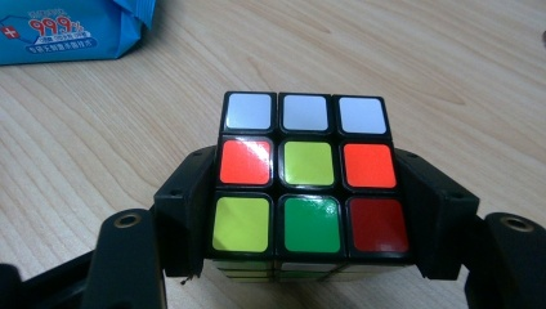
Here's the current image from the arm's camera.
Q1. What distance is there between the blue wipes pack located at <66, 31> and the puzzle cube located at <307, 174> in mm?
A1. Just about 169 mm.

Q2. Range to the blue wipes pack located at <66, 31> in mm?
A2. 161 mm from the camera.

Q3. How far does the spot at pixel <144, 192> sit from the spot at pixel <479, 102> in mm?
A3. ~198 mm

